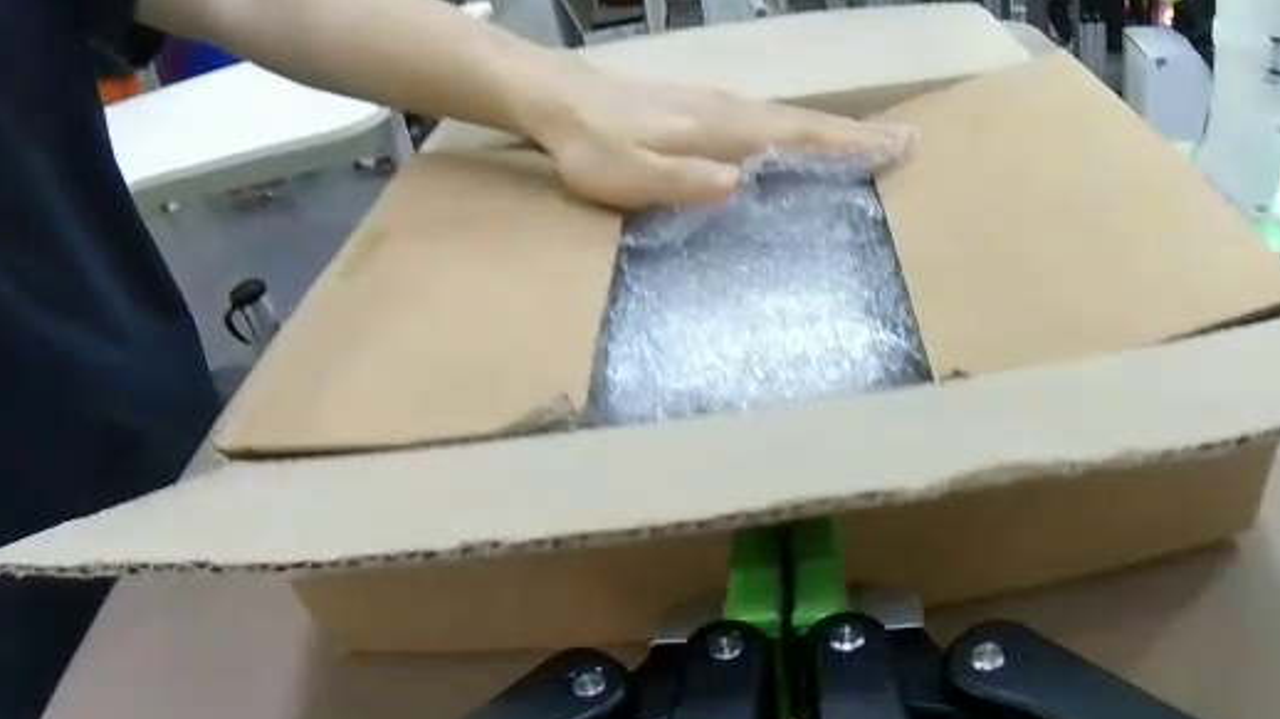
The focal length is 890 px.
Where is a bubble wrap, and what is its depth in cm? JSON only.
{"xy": [762, 297], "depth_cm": 28.6}
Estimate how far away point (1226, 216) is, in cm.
28.1
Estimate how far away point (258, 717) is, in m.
0.280
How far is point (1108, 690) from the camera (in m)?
0.087
